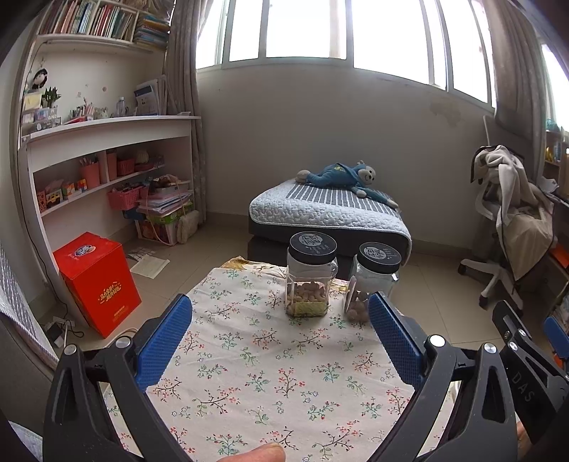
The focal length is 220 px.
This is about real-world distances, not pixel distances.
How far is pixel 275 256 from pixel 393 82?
1.149m

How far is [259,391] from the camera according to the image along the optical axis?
29.4cm

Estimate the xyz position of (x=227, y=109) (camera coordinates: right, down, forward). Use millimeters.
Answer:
(-326, -770, 1166)

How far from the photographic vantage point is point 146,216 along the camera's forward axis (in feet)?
3.726

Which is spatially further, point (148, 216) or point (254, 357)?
point (148, 216)

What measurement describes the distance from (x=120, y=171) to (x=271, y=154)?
89.0cm

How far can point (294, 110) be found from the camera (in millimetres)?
1097

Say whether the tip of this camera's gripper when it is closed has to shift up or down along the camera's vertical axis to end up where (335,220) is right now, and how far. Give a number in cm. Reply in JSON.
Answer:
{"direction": "up", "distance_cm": 8.1}

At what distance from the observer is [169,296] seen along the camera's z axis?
0.836m

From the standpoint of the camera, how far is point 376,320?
10.2 centimetres

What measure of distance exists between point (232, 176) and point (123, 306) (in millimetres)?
994

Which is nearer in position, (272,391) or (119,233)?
(272,391)

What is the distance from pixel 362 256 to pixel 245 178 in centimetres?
107.7

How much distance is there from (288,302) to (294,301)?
0.020 m

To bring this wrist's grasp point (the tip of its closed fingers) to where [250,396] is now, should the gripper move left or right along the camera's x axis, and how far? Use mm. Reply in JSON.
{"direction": "left", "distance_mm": 49}

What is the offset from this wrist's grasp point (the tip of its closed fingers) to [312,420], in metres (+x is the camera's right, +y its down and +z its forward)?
(0.049, 0.252, 0.116)

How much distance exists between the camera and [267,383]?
31.0 cm

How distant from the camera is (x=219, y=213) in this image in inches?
57.34

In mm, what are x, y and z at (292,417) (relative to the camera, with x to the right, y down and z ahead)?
(18, 281, 253)

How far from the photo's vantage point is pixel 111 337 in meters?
0.573

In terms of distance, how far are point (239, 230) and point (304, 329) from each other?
41.72 inches

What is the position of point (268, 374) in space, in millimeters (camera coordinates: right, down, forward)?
(-20, 242, 327)

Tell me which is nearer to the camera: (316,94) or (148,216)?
(316,94)

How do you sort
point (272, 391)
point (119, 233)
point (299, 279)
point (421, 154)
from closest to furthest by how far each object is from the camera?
point (272, 391), point (299, 279), point (421, 154), point (119, 233)

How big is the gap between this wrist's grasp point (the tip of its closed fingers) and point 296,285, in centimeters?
29.8

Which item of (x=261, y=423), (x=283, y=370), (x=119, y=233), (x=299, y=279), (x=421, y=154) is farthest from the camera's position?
(x=119, y=233)

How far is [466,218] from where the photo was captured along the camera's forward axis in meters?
1.070
